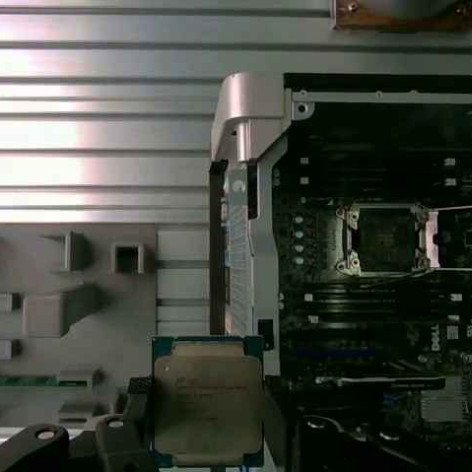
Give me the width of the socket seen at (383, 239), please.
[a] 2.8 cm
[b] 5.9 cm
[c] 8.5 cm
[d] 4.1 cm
[b] 5.9 cm
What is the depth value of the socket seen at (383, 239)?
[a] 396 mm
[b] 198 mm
[a] 396 mm
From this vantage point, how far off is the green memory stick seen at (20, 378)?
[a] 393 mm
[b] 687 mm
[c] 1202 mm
[a] 393 mm
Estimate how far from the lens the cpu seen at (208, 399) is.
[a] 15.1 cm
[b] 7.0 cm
[a] 15.1 cm
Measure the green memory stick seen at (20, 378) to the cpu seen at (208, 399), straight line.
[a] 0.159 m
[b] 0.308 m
[b] 0.308 m
